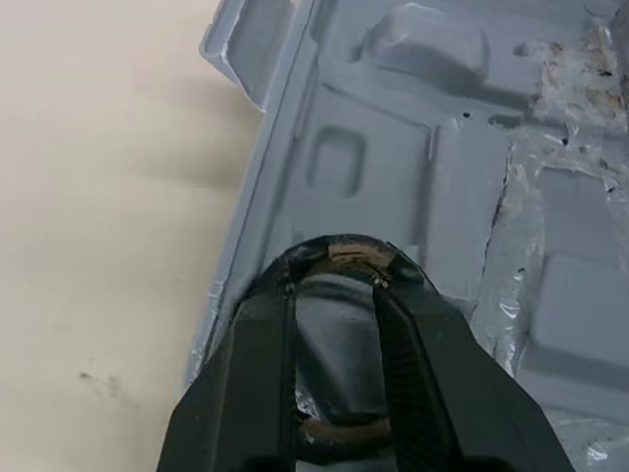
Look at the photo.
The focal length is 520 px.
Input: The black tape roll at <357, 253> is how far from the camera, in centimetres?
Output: 11.0 centimetres
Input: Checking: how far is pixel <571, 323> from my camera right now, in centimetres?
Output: 12.1 centimetres
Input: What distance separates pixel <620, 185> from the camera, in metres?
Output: 0.144 metres
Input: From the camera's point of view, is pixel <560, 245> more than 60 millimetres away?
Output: yes
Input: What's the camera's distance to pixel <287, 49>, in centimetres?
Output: 14.2 centimetres
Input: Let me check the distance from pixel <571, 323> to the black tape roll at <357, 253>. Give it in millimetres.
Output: 54 millimetres
